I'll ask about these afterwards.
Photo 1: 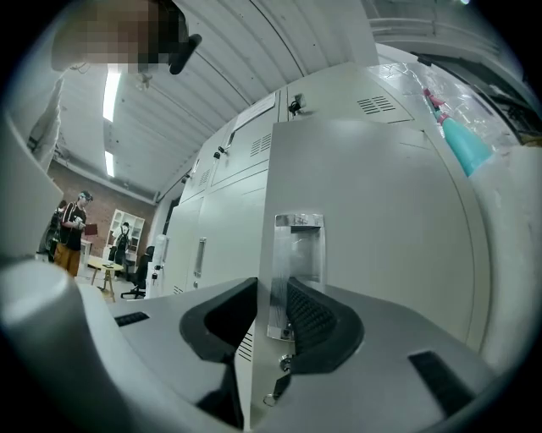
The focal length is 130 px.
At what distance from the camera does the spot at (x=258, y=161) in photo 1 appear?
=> 29.5 cm.
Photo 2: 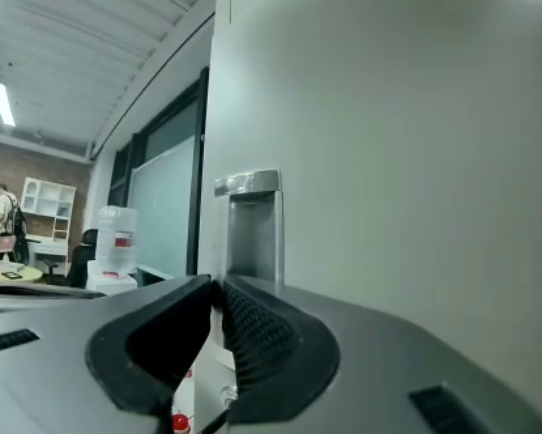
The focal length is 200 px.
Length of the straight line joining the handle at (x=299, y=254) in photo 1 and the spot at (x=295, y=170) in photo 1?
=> 8.5 cm.
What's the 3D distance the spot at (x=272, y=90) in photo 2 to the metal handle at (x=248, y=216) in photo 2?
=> 9.1 cm.
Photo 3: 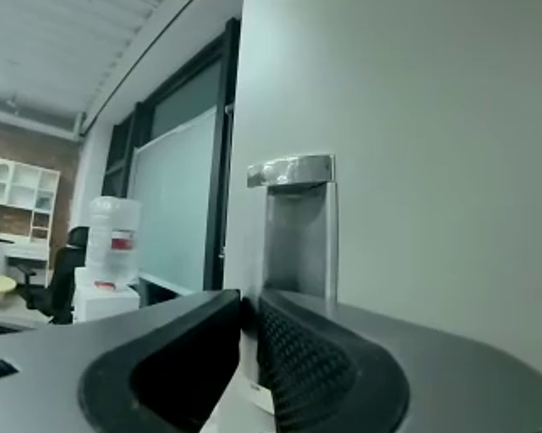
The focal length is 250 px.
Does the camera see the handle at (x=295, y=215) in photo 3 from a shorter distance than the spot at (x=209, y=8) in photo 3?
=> Yes.
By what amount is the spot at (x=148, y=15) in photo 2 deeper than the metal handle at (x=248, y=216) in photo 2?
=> 74.7 cm.
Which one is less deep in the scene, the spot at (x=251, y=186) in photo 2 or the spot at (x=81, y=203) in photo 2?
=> The spot at (x=251, y=186) in photo 2.
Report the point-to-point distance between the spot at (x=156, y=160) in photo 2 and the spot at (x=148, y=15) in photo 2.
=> 145.4 cm.
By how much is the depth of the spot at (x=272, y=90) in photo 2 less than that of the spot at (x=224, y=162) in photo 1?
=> 27.9 cm.
